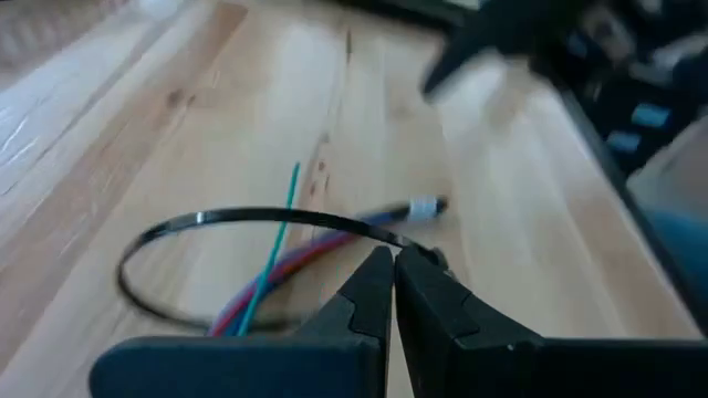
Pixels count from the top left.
**Guess how far point <365, 215> is from the lens. No need to be exact.**
The z-distance from the camera to point <365, 215> is 0.20 meters.

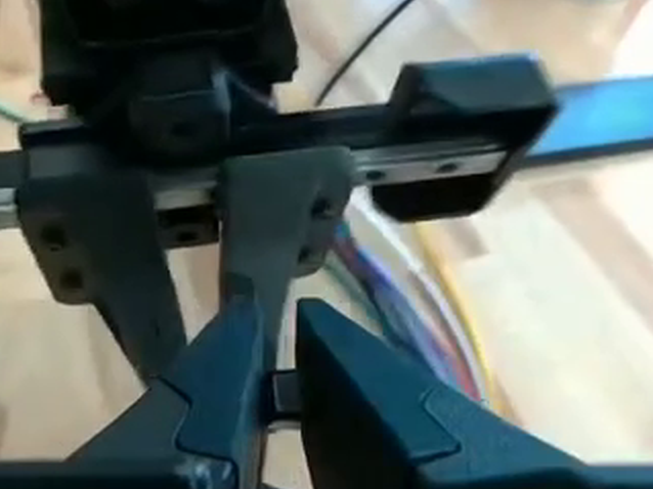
**Guess how far point <144, 242> is from the lens. No need to be exact.**
The z-distance from the camera to point <144, 242> is 0.14 meters.

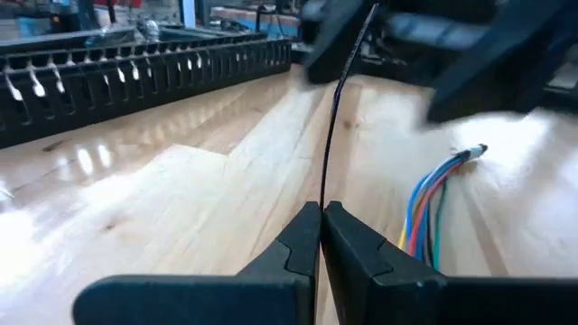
**Guess how far point <149, 217> is from the lens. No need to be exact.**
The z-distance from the camera to point <149, 217> is 0.16 meters.

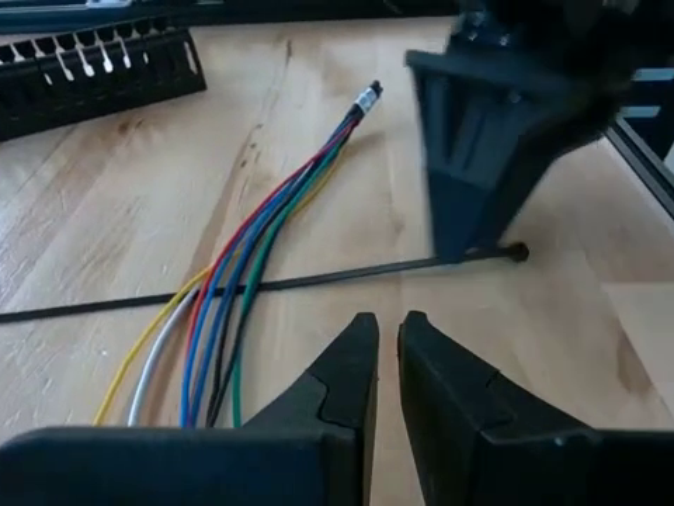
**Guess how far point <353, 357> is from the lens. No need to be exact.**
The z-distance from the camera to point <353, 357> is 0.08 meters.

